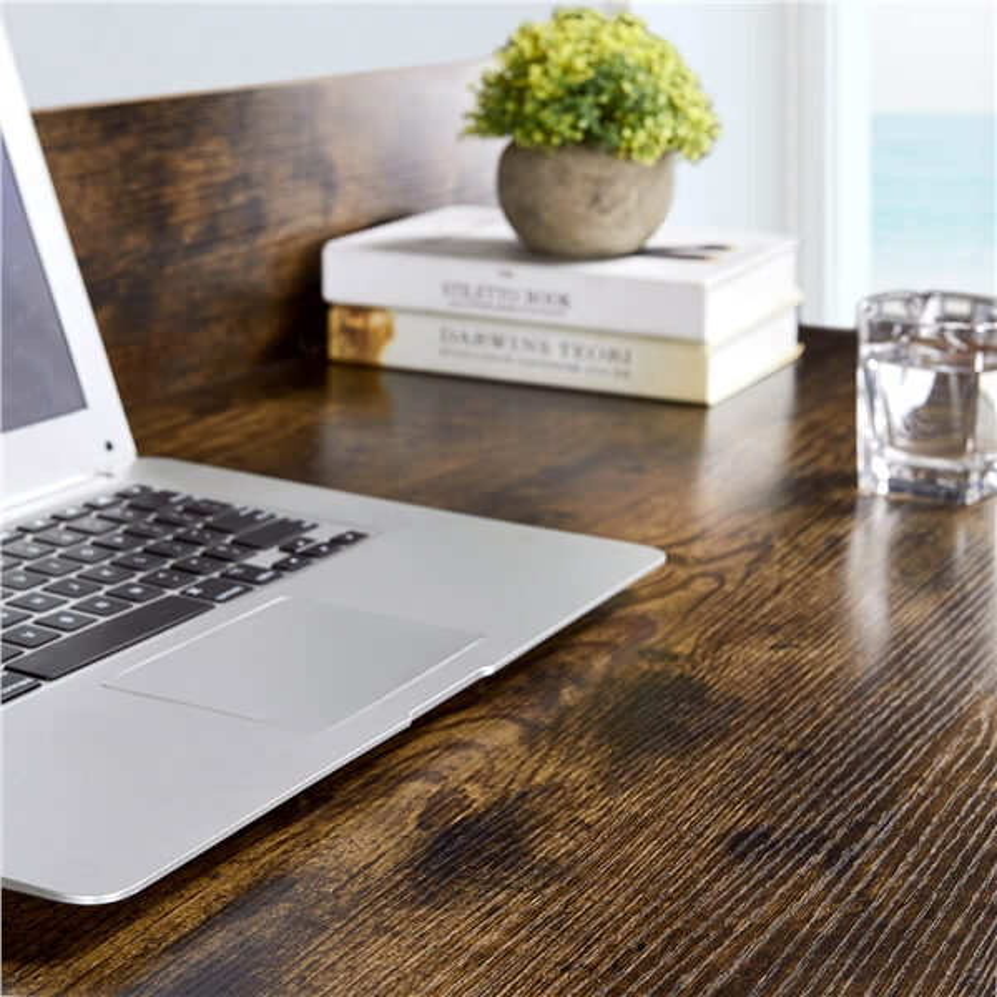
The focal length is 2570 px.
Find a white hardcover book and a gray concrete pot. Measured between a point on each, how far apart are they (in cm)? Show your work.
White hardcover book: pixel (562, 286), depth ≈ 131.0 cm
Gray concrete pot: pixel (582, 200), depth ≈ 131.6 cm
Gap in the image plane ≈ 4.6 cm
Depth gap = 131.6 - 131.0 = 0.6 cm
Straight-line distance = √(gap in the image plane² + depth gap²) = √(4.6² + 0.6²) = 4.6 cm
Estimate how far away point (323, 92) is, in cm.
140.0
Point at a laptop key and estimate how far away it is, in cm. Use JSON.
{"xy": [273, 534], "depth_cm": 106.2}
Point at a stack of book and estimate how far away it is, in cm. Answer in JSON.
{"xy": [565, 306], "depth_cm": 131.2}
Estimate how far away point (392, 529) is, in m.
1.076
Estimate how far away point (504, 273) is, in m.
1.324
